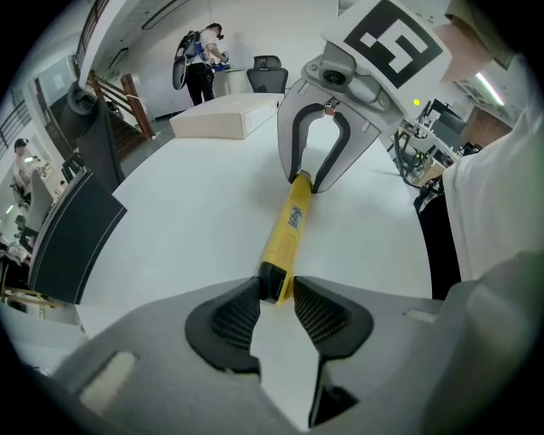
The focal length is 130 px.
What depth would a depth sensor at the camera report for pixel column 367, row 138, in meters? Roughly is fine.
approx. 0.10 m
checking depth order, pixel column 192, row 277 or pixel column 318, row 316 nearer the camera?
pixel column 318, row 316
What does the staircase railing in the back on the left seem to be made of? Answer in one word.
Wood
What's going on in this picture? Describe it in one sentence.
Two grippers hold opposite ends of a yellow tool above a white table, in a bright room with people in the background.
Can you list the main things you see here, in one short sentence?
I see two grippers, a yellow tool, a white table, a pale box, chairs and a few people.
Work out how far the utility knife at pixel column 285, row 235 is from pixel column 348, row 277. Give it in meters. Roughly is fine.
approx. 0.08 m
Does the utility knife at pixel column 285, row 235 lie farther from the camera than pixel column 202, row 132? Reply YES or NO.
NO
